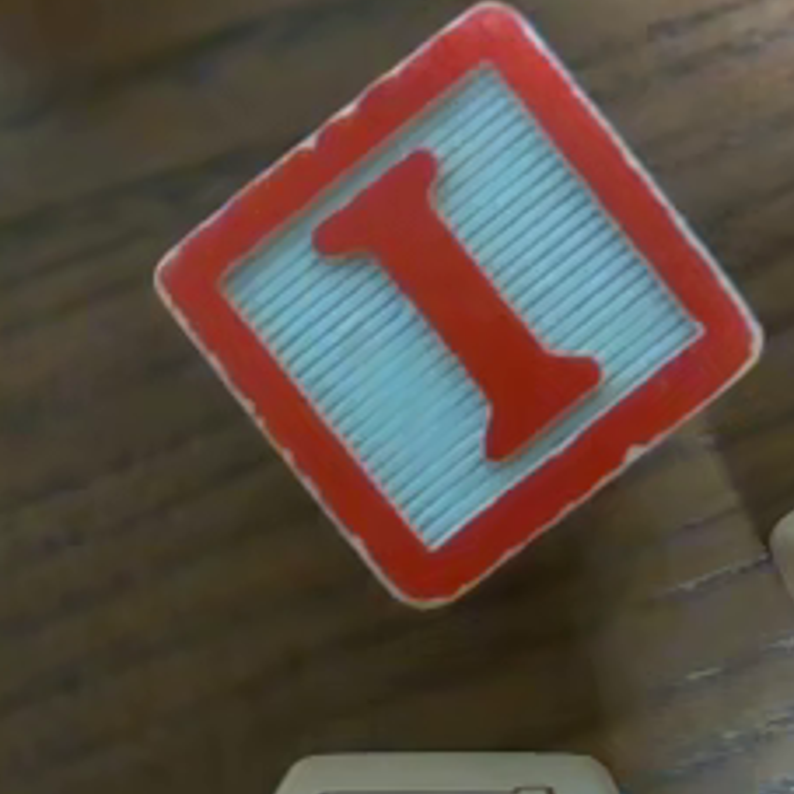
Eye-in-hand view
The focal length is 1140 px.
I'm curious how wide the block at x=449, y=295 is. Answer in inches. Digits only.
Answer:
1.2
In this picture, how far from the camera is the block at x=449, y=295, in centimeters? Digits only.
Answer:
7.3
